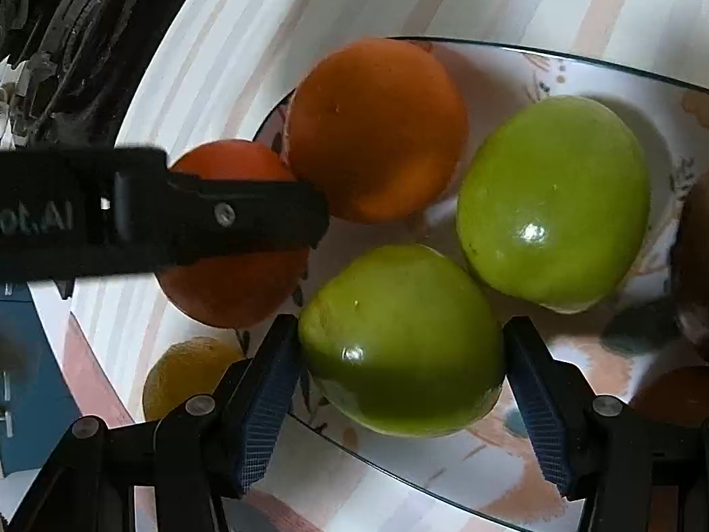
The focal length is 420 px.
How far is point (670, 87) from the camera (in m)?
0.111
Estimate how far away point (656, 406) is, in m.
0.091
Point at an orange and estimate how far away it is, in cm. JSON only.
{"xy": [376, 128], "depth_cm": 11.7}
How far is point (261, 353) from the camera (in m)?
0.095
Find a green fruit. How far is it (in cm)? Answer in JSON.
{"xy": [402, 338], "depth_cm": 9.7}
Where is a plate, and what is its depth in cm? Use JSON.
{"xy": [627, 341], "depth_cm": 12.4}
